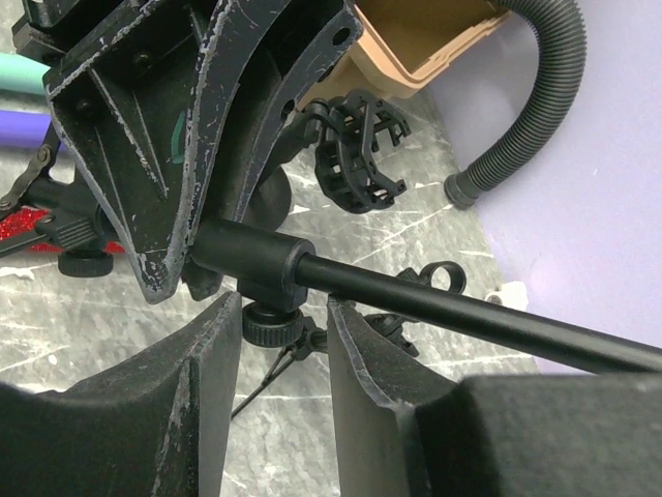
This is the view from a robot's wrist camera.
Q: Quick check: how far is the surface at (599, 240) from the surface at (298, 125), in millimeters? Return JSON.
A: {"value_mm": 413}
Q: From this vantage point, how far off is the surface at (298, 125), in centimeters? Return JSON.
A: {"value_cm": 36.3}
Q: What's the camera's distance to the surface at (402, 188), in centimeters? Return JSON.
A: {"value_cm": 38.6}
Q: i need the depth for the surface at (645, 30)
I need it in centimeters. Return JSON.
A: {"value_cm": 47.9}
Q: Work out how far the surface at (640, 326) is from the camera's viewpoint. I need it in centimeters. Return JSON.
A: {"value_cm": 54.6}
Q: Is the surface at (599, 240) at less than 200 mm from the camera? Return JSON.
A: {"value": false}
